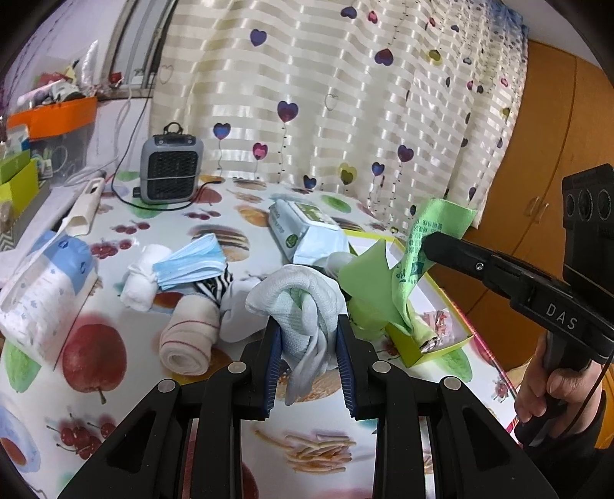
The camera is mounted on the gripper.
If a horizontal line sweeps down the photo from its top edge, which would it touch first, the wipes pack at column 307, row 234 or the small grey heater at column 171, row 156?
the small grey heater

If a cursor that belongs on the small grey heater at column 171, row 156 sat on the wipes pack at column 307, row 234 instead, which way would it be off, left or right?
right

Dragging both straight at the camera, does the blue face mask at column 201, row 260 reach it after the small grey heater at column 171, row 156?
no

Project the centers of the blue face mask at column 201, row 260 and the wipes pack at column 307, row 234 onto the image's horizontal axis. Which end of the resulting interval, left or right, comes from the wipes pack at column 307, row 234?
right

